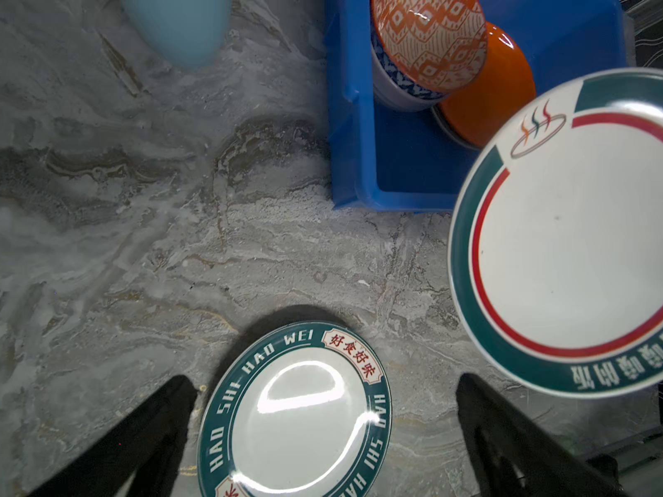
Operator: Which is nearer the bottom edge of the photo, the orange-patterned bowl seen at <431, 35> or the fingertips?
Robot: the fingertips
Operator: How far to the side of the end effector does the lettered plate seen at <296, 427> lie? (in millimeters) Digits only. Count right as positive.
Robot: -26
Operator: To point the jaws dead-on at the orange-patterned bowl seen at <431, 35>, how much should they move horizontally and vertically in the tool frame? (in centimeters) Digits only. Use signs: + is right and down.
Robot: (+11.0, -12.8)
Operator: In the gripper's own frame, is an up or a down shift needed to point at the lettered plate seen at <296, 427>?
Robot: down
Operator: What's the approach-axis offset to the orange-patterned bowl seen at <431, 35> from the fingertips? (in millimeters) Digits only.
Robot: 270
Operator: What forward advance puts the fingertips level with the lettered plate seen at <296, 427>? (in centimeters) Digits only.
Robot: 9.4
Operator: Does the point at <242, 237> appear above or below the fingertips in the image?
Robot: above
